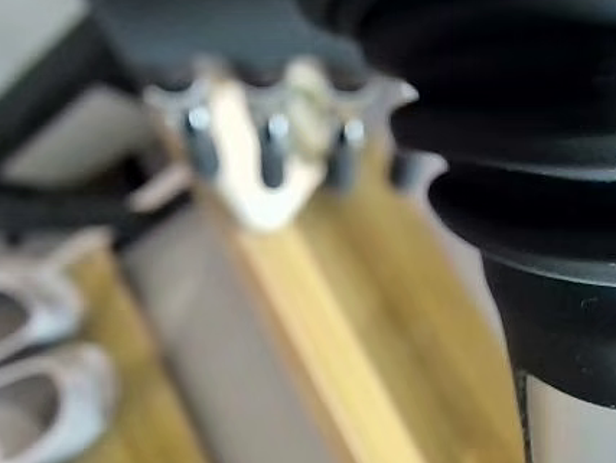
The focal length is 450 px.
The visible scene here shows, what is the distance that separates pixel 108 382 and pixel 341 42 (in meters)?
0.484

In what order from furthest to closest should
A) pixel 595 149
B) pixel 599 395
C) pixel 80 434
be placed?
1. pixel 80 434
2. pixel 599 395
3. pixel 595 149

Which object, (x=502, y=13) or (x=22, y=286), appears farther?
(x=22, y=286)

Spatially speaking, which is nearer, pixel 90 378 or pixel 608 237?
pixel 608 237

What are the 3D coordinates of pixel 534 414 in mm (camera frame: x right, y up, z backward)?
(53, -43, -101)

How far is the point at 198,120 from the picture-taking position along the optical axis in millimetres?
155

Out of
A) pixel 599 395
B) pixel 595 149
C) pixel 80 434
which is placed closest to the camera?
pixel 595 149

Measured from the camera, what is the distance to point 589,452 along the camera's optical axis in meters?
0.093

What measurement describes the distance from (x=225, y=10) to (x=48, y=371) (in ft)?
1.457

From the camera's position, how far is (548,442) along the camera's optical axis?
0.329 ft

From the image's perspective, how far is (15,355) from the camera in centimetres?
43.2

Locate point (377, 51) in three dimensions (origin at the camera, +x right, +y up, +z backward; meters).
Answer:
(0.011, 0.029, -0.076)

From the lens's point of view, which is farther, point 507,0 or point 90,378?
point 90,378

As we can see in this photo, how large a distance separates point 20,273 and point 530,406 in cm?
49.1

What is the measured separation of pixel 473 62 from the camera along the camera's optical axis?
0.066 m

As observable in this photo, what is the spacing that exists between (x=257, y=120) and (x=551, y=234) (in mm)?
124

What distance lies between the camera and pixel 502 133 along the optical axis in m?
0.064

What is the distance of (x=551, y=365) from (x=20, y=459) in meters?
0.450

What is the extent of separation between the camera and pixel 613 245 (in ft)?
0.210

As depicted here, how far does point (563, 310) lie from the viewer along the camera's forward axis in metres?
0.082

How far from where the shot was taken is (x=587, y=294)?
7.7cm

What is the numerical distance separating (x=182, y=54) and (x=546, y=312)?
3.47 inches

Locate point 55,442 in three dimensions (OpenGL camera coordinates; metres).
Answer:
(-0.227, -0.190, -0.404)
